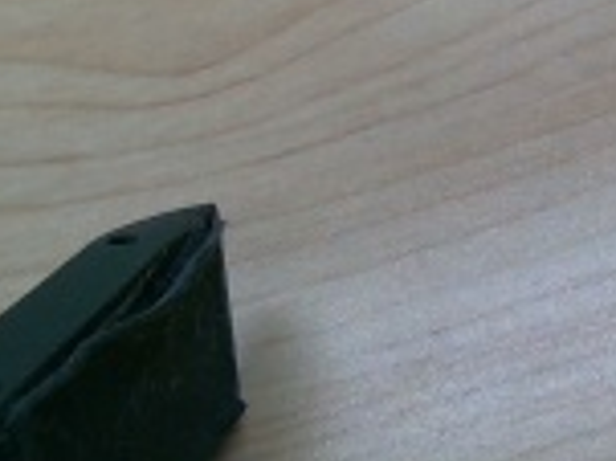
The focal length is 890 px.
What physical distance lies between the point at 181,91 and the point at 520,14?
57 mm

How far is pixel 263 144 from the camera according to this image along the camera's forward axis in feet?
0.48

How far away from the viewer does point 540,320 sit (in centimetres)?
12.5

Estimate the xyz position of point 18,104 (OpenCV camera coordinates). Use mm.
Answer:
(-45, -20, 159)

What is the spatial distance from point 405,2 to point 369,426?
7.1 cm

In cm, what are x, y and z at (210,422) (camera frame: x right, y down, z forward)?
(-1.0, 2.1, 10.1)

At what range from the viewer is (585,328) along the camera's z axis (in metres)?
0.12

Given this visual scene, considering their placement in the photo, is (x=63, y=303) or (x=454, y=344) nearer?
(x=63, y=303)

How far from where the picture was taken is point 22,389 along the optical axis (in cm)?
7.3

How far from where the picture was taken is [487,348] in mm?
125

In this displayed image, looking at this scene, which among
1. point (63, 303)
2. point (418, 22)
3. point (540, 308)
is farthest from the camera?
point (418, 22)

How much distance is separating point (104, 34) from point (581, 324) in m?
0.09

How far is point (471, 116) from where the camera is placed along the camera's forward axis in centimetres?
13.9

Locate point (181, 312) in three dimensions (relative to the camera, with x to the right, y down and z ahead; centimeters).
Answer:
(-1.2, 0.8, 9.2)

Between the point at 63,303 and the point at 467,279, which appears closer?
the point at 63,303

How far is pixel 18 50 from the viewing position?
0.16 metres

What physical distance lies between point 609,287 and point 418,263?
2.9 centimetres

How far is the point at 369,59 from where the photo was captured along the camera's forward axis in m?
0.15

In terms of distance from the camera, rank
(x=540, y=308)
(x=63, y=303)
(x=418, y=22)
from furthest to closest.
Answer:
(x=418, y=22), (x=540, y=308), (x=63, y=303)

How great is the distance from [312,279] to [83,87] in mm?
52

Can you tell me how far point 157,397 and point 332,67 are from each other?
0.07 metres

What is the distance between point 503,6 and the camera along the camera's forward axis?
146mm

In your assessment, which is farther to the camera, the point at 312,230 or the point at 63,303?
the point at 312,230
